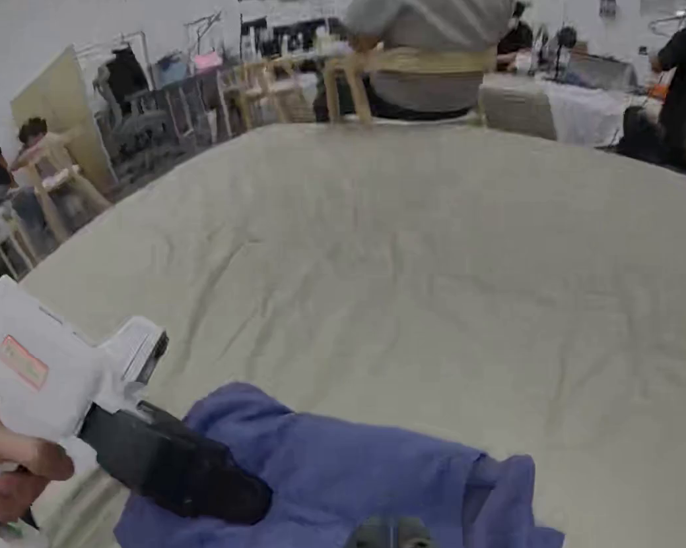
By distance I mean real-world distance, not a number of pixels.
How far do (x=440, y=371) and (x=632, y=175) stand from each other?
0.725 metres

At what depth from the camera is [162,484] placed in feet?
0.543

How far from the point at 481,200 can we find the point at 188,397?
486 millimetres

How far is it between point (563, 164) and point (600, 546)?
2.450ft

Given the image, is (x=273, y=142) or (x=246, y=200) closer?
(x=246, y=200)

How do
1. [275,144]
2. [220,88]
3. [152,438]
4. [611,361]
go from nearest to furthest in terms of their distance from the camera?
1. [152,438]
2. [611,361]
3. [275,144]
4. [220,88]

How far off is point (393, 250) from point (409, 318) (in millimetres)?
125

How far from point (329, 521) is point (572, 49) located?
6.316 m

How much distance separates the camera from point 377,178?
671mm

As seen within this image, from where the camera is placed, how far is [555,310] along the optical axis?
0.336 meters

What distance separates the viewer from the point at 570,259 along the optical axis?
40.5 cm

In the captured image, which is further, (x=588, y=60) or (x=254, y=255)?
(x=588, y=60)

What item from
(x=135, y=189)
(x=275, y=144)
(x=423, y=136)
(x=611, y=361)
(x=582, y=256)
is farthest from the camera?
(x=135, y=189)

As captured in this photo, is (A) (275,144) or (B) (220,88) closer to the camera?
(A) (275,144)

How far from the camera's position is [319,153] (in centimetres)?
85.8

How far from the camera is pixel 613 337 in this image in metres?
0.293

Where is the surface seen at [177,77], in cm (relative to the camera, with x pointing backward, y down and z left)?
(-380.7, -233.6, 193.6)

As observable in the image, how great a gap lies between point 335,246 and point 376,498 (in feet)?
1.110

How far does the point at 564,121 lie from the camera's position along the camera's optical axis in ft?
5.126

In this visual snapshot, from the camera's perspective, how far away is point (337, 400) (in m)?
0.290

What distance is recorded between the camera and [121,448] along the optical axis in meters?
0.164

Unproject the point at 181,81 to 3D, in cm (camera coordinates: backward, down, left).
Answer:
(-343.0, -204.6, 168.9)

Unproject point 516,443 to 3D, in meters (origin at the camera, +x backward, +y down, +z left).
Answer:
(-0.229, 0.119, -0.125)
